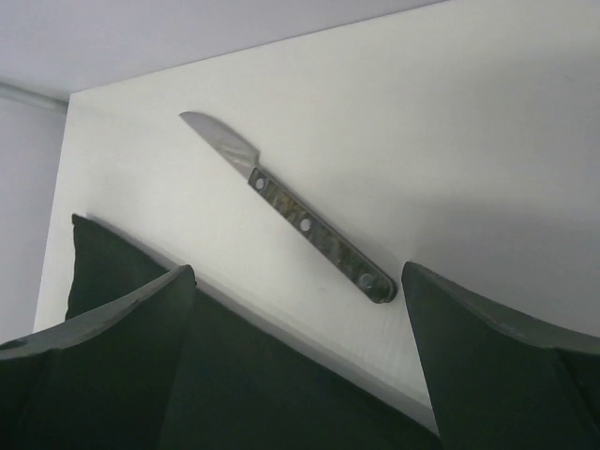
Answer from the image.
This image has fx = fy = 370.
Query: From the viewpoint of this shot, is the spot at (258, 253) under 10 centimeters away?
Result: No
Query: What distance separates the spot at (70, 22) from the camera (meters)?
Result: 0.296 meters
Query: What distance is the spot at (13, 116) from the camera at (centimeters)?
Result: 59.9 centimeters
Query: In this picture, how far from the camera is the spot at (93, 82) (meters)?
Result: 0.488 meters
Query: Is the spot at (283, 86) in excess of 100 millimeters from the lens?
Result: Yes
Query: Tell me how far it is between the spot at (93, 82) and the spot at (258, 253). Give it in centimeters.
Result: 42.2 centimeters
